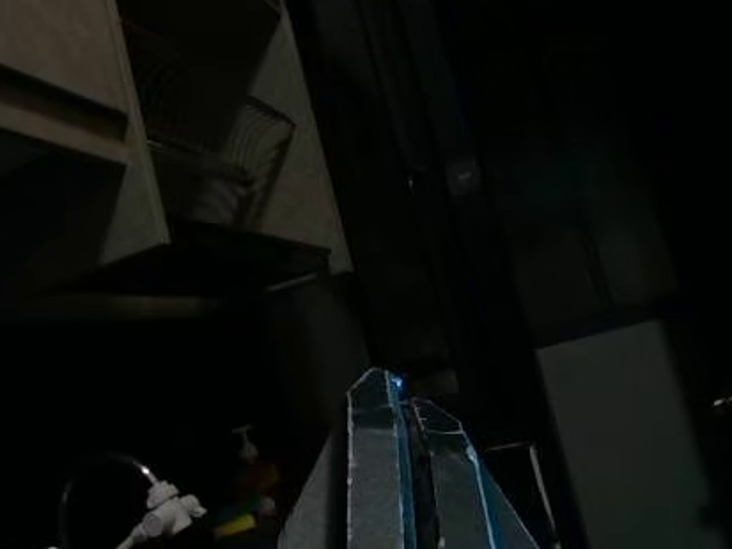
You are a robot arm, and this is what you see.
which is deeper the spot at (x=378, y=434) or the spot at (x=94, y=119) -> The spot at (x=94, y=119) lies farther out.
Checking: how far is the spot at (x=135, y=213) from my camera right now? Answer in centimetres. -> Its depth is about 75.9 cm.
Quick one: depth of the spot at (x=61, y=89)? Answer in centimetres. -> Roughly 68.9 cm from the viewpoint.
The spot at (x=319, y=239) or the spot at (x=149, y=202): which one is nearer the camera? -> The spot at (x=149, y=202), by the look of it.
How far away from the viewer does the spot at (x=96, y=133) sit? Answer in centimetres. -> That's 74.4 cm.
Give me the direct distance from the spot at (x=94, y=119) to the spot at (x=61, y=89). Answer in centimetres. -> I'd say 5.8 cm.
